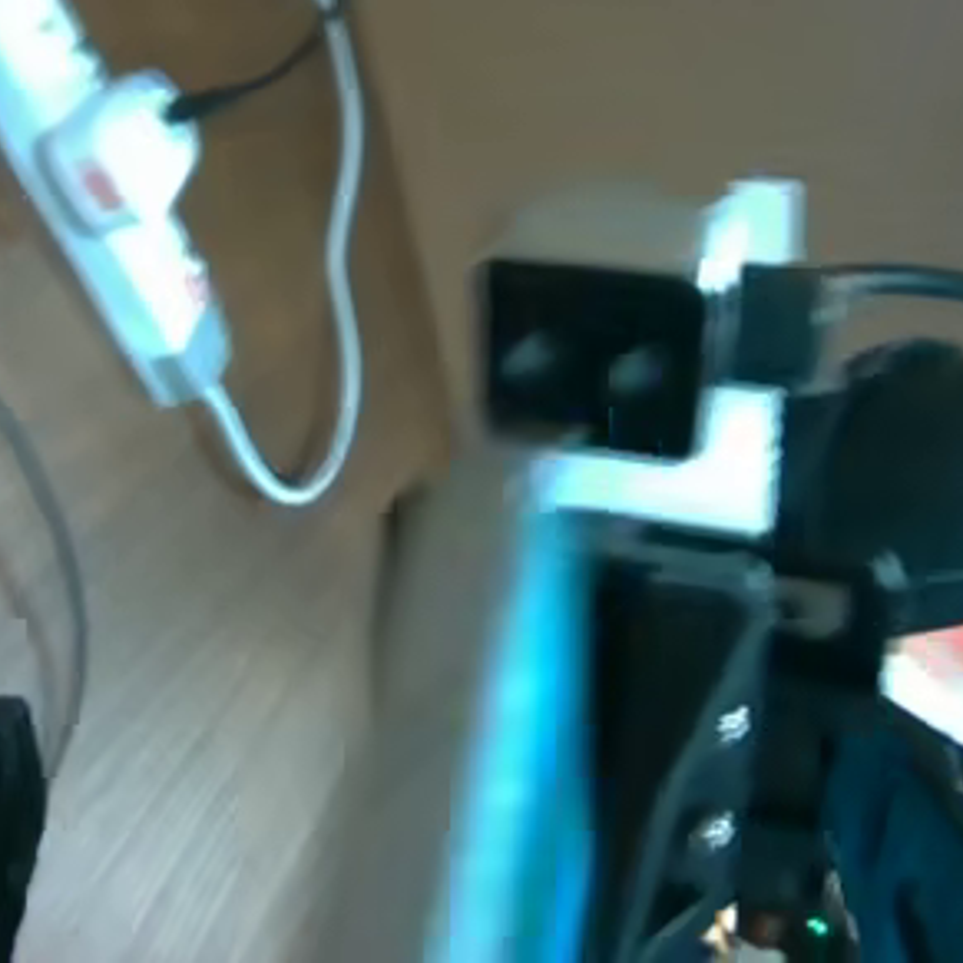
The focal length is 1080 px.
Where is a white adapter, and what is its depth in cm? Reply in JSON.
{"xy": [94, 147], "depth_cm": 40.7}
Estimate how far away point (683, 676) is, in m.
0.168
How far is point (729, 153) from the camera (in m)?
0.873
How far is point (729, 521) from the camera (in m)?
0.202
